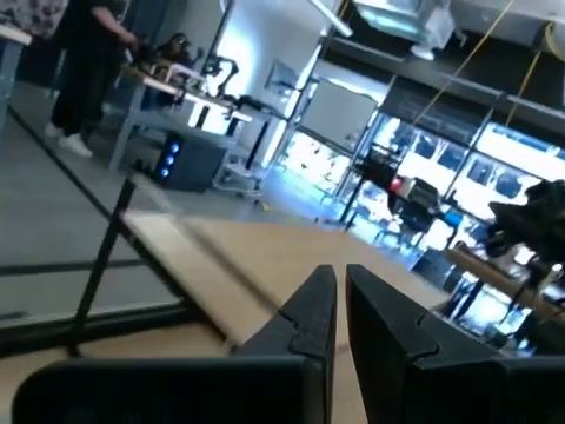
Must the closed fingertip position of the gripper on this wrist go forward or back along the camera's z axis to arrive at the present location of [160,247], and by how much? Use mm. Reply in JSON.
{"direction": "forward", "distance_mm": 202}

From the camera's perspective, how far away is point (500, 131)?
3.731 metres

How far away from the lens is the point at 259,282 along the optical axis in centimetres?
32.9

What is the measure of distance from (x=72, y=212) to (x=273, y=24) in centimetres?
297.1

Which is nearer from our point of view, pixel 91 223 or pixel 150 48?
pixel 91 223

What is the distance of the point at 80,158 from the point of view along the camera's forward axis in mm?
3253

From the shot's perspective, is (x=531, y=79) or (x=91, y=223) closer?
(x=91, y=223)

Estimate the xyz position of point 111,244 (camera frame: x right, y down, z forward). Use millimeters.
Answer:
(-153, 29, 349)

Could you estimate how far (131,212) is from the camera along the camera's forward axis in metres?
0.340

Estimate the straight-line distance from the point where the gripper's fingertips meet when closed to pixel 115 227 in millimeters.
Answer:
282

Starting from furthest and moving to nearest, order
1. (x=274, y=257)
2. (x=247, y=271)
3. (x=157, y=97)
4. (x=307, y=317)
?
(x=157, y=97) > (x=274, y=257) > (x=247, y=271) > (x=307, y=317)

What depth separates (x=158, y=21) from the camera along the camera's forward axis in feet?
11.731

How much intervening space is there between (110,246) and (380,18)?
447.2 cm

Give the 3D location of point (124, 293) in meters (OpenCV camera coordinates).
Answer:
(-0.752, 0.391, 1.853)

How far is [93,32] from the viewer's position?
9.872 feet

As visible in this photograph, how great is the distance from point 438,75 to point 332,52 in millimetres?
1329

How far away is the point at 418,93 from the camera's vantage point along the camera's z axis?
4148mm

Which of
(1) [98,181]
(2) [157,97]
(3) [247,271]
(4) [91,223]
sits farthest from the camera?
(2) [157,97]

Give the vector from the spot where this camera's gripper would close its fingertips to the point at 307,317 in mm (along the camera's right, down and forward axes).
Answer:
(-12, 0, -37)

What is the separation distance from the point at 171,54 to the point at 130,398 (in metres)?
3.669

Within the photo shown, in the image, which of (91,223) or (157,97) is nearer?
(91,223)

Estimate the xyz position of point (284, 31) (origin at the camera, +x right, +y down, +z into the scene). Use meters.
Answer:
(0.026, -2.020, 4.268)

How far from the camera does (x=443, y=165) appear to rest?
395.0cm

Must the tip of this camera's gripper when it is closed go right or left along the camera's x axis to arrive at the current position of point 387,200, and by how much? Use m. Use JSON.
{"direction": "right", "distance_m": 1.000}

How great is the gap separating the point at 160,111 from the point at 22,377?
11.047ft

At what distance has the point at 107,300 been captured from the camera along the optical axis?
5.772ft

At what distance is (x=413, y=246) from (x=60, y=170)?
2984 mm
